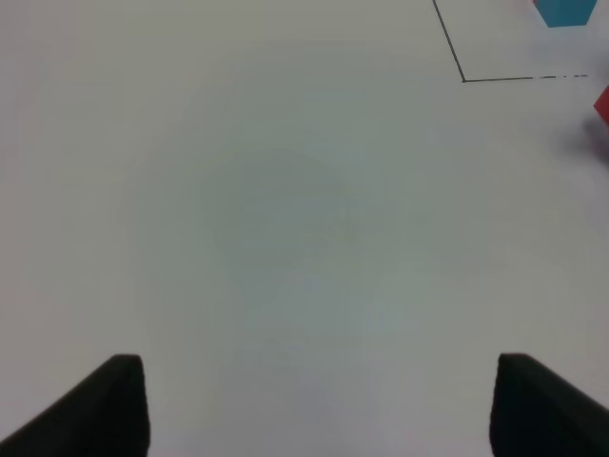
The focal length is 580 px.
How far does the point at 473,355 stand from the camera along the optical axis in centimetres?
37.2

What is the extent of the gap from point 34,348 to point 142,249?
9.2cm

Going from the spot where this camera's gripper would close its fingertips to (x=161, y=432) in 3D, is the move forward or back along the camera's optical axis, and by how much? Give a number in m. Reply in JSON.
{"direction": "back", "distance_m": 0.024}

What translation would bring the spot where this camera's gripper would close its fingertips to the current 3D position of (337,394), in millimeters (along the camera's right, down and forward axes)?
(13, 69, 229)

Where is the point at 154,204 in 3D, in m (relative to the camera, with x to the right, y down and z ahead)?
(-0.115, -0.021, 0.430)

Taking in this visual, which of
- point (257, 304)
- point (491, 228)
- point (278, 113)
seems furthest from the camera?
point (278, 113)

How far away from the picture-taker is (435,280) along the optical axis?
0.403m

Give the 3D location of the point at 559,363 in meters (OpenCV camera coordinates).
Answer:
(0.160, 0.084, 0.373)

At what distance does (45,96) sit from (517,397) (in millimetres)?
480

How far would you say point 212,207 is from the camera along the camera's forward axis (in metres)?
0.431

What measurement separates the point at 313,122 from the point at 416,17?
0.182m

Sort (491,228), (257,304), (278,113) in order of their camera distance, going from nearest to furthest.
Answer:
(257,304) < (491,228) < (278,113)

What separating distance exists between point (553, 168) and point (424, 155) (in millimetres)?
104

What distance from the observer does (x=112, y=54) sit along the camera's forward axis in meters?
0.522

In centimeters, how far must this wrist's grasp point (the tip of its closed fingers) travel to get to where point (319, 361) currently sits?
24.6

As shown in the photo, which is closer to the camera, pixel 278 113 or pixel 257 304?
pixel 257 304

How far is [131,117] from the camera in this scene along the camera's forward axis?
0.480 m

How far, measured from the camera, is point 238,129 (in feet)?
1.573

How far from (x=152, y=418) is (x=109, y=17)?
537 millimetres

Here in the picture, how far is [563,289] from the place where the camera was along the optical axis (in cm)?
40.5

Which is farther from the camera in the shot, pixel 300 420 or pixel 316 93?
pixel 316 93

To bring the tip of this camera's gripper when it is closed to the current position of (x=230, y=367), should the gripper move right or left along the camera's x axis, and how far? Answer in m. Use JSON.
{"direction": "left", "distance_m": 0.052}

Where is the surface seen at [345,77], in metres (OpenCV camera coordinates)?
(0.033, -0.140, 0.523)

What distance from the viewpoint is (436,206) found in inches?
17.41

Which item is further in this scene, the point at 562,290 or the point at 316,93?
the point at 316,93

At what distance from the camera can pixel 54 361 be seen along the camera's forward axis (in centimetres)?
35.5

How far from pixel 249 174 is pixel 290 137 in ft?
0.171
